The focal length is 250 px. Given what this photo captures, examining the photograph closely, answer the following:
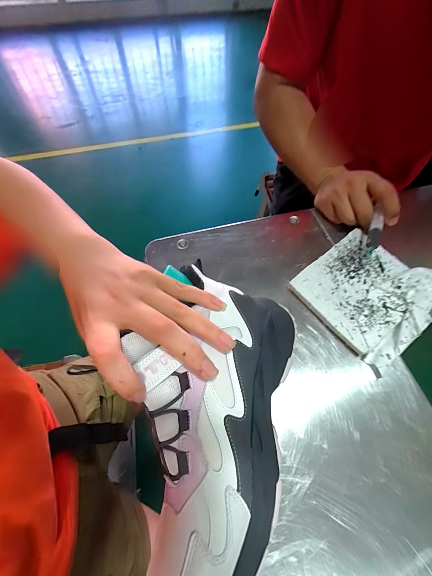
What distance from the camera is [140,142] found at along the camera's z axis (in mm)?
1709

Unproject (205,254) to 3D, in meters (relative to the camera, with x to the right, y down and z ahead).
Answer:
(-0.017, -0.054, 0.401)

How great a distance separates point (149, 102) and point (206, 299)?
2.301 m

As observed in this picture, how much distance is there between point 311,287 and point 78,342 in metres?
0.505

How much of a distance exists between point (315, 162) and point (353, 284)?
24.5cm

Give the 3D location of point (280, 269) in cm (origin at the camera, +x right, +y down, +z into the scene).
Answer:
(10.0, -2.9, 38.6)

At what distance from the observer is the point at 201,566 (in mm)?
150

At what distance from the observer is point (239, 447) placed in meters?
0.184

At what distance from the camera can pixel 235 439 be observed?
18.4 centimetres

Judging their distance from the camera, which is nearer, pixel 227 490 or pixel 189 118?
pixel 227 490

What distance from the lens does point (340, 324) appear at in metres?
0.325

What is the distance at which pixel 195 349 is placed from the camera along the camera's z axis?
0.184 meters

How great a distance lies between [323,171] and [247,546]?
50.3 cm

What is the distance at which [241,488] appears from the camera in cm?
17.0

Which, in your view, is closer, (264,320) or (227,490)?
(227,490)

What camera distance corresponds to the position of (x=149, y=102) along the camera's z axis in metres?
1.938

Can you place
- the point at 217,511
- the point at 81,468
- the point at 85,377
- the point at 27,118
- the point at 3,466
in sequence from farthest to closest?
the point at 27,118, the point at 85,377, the point at 81,468, the point at 3,466, the point at 217,511

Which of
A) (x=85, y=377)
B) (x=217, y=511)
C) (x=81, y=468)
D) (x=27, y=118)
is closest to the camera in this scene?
(x=217, y=511)

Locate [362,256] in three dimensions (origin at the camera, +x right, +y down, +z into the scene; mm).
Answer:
(219, -47, 376)

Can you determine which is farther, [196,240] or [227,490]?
[196,240]

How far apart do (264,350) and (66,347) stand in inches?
19.58

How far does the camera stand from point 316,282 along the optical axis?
0.356m

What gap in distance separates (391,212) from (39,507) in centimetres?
53.1
